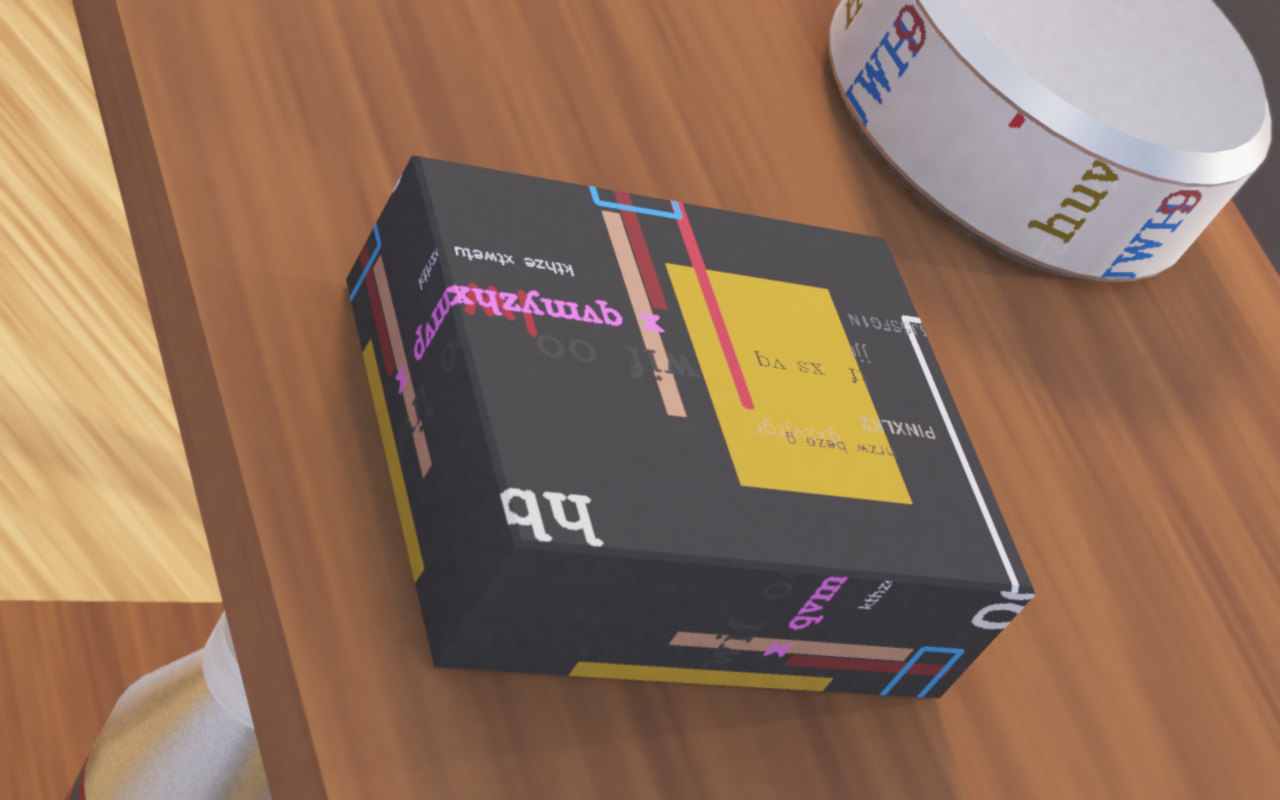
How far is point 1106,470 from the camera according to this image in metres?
0.419

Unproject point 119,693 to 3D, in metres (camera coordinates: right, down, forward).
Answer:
(-0.139, 0.078, 0.631)

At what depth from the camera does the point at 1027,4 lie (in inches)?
17.50

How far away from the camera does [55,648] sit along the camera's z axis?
63.1cm

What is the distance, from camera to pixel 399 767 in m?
0.305

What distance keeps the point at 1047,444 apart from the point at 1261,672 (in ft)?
0.175

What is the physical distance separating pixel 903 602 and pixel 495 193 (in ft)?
0.274

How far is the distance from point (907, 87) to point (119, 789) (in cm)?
21.4

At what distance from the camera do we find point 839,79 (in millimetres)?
455

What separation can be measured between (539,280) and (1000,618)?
3.27 inches

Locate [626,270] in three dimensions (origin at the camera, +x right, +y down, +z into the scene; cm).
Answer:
(-0.2, -1.9, 34.7)

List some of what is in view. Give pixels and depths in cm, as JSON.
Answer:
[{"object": "box", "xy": [671, 443], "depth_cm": 32.6}]

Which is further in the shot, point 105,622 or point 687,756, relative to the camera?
point 105,622

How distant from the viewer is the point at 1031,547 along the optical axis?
15.53 inches

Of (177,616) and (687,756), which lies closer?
(687,756)

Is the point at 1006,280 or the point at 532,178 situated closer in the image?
the point at 532,178

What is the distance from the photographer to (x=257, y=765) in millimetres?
479

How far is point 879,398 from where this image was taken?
1.162 ft
